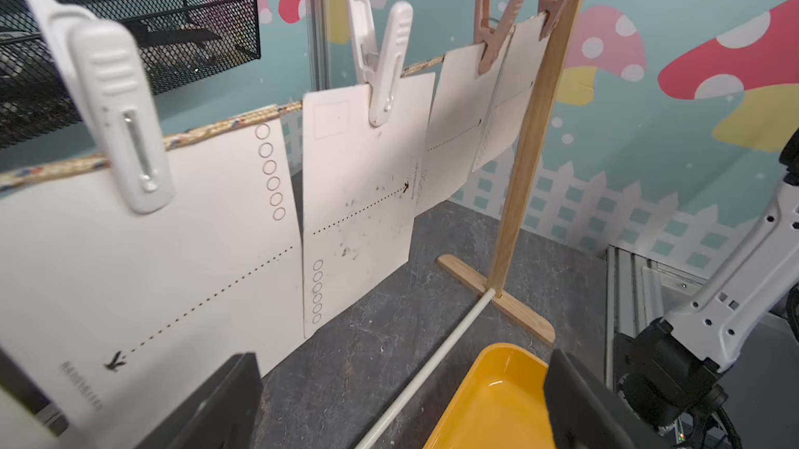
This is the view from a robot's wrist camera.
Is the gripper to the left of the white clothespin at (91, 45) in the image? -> No
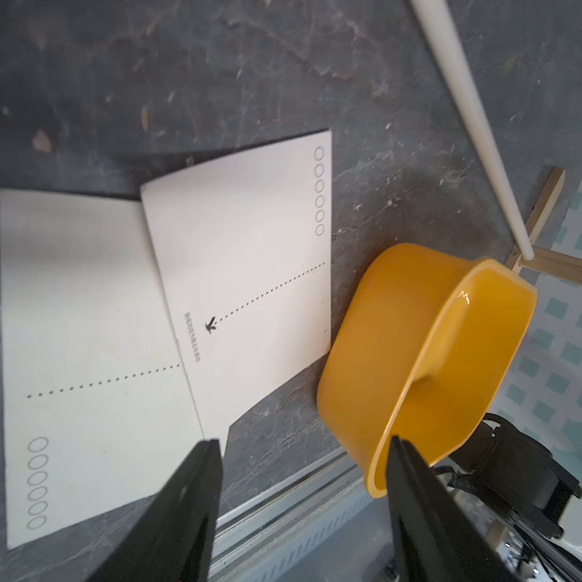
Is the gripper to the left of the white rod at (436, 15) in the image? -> Yes
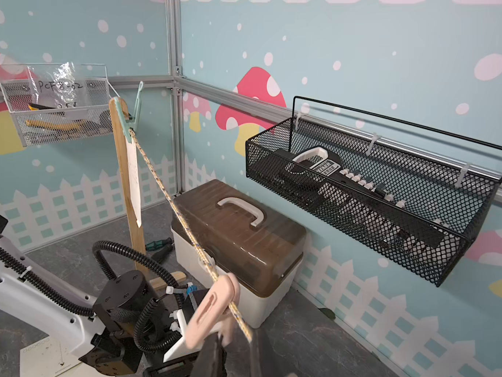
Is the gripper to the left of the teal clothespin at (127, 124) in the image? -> No
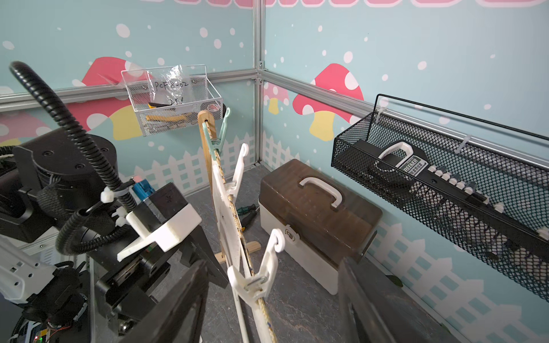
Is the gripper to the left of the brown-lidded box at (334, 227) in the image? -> Yes
